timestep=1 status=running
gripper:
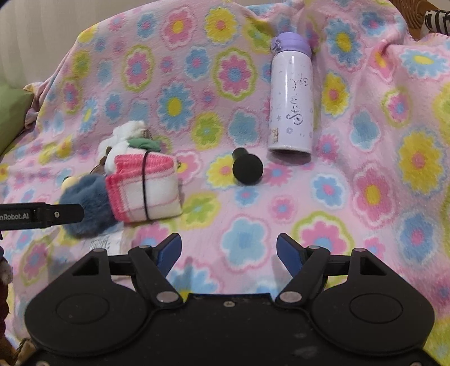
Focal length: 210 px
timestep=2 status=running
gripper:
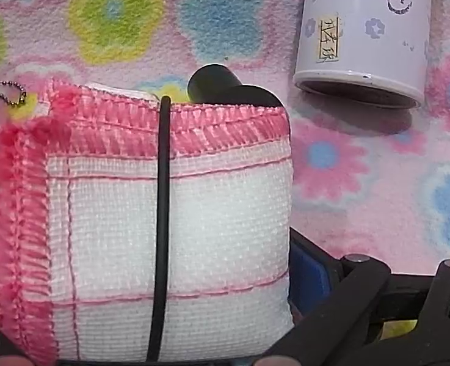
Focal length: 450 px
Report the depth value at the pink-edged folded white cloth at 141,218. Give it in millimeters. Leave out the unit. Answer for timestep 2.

96

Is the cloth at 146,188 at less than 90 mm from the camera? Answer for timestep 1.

no

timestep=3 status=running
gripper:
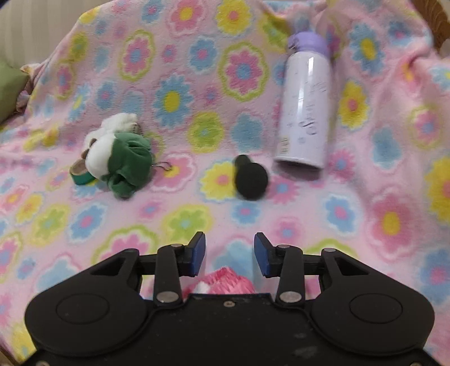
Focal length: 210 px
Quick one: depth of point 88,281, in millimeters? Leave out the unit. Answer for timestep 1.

54

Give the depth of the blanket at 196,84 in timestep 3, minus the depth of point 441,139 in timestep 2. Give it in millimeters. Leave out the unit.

61

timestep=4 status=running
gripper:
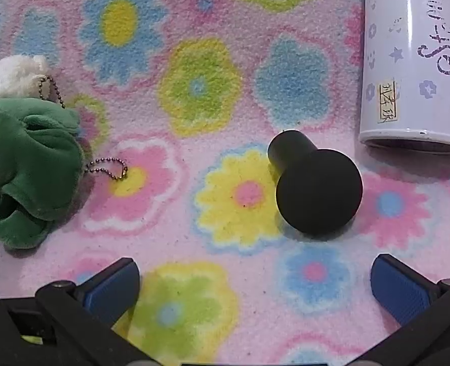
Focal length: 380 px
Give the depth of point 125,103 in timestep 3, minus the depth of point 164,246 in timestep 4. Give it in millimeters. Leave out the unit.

108

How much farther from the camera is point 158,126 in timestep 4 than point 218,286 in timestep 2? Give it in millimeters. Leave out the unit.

124

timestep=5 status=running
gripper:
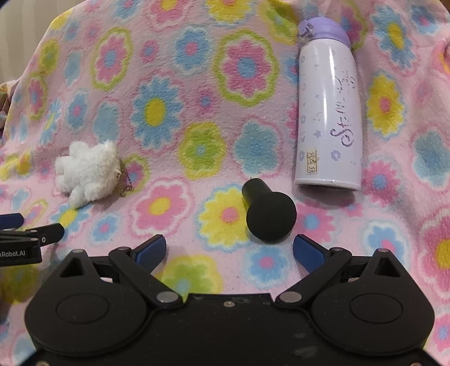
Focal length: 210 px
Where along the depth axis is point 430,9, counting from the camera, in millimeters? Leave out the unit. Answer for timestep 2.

186

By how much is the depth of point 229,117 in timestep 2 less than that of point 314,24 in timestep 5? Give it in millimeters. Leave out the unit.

54

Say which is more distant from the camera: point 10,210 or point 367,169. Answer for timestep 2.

point 367,169

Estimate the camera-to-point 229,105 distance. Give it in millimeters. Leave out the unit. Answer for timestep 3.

262

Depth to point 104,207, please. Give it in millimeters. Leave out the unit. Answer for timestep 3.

210

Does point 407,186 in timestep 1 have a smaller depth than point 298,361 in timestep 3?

no

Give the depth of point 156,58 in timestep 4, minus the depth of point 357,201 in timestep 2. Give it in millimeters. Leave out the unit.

45

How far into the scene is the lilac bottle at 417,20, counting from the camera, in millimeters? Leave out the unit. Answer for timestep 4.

153

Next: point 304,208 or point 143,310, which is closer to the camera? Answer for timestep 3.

point 143,310

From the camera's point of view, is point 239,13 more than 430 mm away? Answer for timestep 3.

no

